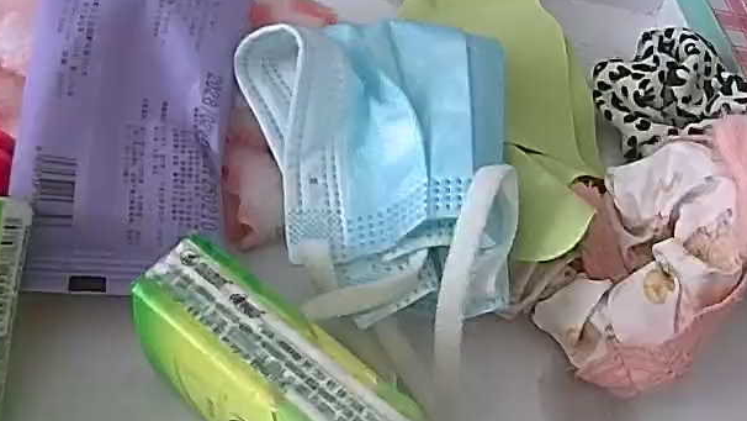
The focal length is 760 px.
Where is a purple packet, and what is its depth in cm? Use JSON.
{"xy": [137, 110], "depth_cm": 19.4}
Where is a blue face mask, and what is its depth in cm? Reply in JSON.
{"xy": [383, 147], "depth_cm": 18.7}
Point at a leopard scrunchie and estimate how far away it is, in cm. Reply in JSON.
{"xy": [679, 85], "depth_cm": 21.5}
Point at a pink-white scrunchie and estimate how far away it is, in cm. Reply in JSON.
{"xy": [667, 258], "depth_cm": 16.6}
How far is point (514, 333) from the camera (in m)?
0.206
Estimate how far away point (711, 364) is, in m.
0.202
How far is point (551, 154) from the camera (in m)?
0.211
